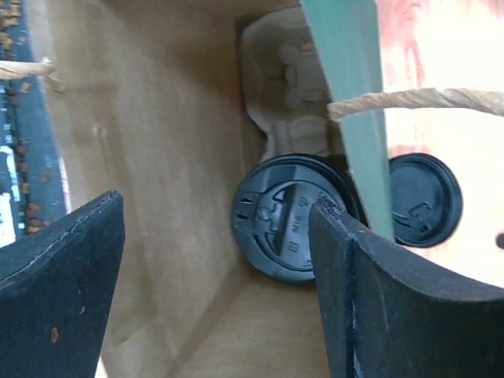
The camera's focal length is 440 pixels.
Input: gripper axis vs the round black plastic lid at (x=296, y=178): inside 5 cm?
Output: no
Input: After going 4 cm forward, am I still short of the round black plastic lid at (x=296, y=178)?
Output: yes
